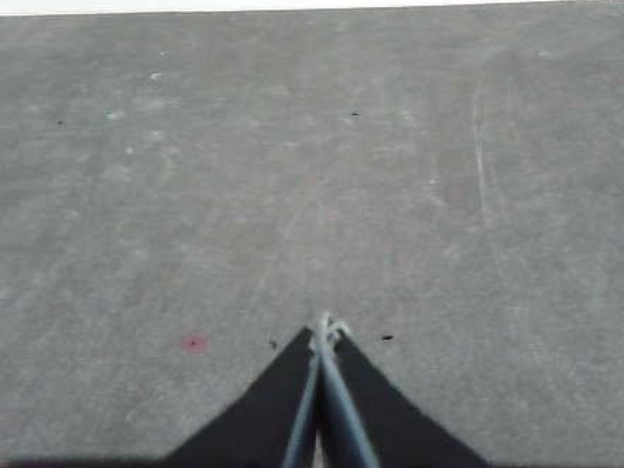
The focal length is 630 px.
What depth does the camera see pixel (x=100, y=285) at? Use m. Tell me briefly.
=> Looks like 0.333 m.
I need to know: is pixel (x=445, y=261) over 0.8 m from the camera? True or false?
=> False
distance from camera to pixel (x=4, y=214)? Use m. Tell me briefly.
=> Pixel (x=4, y=214) sits about 0.387 m away.
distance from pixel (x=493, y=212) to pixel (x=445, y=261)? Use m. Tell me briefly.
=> Around 0.059 m, point to point.
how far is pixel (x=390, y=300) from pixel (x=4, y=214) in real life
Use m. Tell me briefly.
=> Roughly 0.237 m in a straight line.
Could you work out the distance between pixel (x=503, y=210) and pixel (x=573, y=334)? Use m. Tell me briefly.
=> 0.104 m or so.
